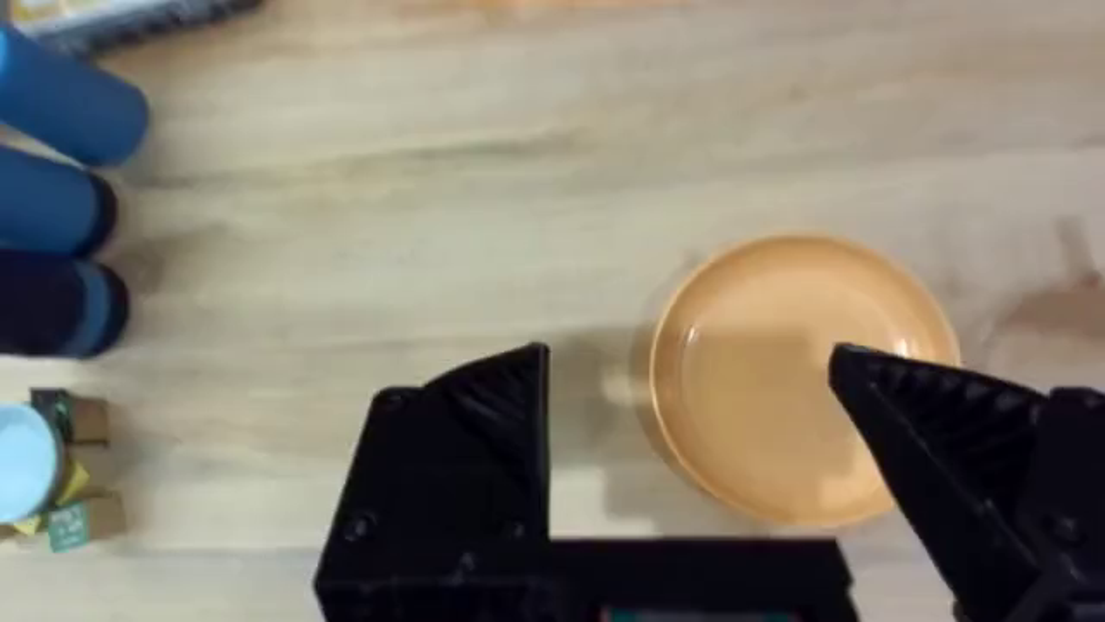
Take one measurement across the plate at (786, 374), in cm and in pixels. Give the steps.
Physical size ≈ 17.5 cm
Edges: (730, 506), (856, 245)
Size in the image = √((856 − 730)² + (506 − 245)²) = 290 px
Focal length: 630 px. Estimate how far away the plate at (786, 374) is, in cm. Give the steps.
Distance = focal length × physical size / size in the image = 630 × 17.5 / 290 = 38.0 cm
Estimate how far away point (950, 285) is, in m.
0.389
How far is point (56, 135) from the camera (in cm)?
44.6
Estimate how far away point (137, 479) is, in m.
0.456
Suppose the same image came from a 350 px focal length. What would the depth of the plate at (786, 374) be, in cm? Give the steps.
Distance = focal length × physical size / size in the image = 350 × 17.5 / 290 = 21.1 cm
